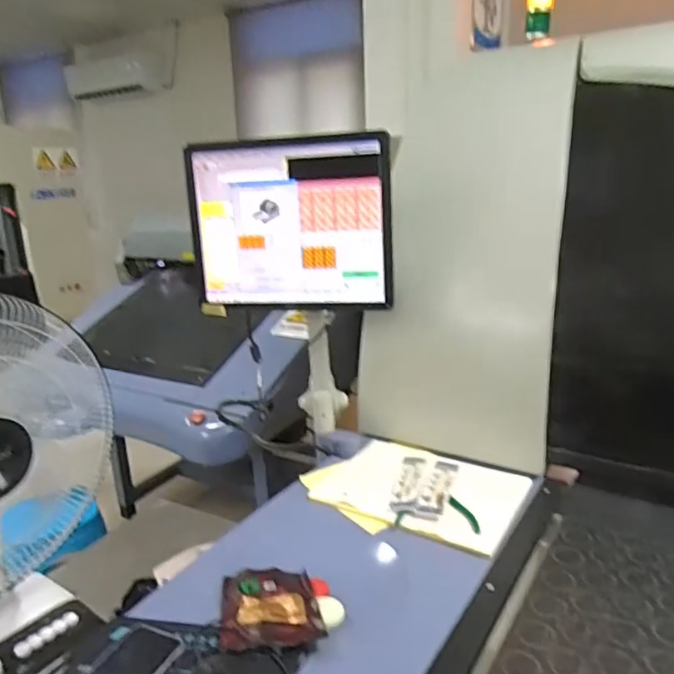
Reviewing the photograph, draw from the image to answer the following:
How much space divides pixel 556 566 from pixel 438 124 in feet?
2.417

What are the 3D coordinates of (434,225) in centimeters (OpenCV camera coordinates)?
(18.0, -20.4, 105.2)

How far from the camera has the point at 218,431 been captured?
1697 mm

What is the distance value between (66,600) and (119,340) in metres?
1.312

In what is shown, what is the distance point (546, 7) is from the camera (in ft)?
5.169

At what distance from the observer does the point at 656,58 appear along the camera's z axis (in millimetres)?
1211

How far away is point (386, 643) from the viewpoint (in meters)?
0.666

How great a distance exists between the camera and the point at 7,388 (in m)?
0.925

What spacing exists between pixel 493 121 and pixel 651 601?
0.762m

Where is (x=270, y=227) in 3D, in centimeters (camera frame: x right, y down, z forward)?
(-11.8, -19.6, 102.3)

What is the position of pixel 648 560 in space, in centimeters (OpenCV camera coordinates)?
(42.4, 30.4, 77.8)

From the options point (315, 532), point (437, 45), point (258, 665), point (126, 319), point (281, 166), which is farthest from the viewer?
point (126, 319)

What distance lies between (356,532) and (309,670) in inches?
10.34

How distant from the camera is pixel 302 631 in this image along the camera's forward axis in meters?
0.679

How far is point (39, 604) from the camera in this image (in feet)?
3.410

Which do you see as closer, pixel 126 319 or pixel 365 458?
pixel 365 458

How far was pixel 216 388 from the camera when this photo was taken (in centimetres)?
180.4

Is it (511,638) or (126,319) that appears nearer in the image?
(511,638)

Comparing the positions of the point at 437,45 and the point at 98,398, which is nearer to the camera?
the point at 98,398

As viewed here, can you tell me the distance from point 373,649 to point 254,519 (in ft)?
1.035

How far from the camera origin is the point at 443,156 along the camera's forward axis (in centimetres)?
101.7

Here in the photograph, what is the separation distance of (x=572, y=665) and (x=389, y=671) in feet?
0.653

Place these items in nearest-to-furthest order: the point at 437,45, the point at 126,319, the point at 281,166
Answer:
the point at 281,166 → the point at 437,45 → the point at 126,319
